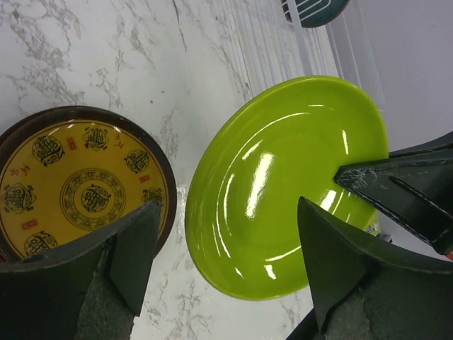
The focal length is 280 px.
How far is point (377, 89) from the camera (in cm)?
73.9
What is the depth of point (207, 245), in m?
0.161
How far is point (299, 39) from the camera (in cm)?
61.0
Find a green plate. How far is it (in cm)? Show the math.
Position in the image: (283, 184)
Opposite edges: (192, 257), (381, 117)
Span in the image = √((381 - 192)² + (257 - 117)²) = 235 px
Actual span ≈ 14.7 cm
Depth = focal length · actual span / span in the image = 280 · 14.7 / 235 = 17.5 cm
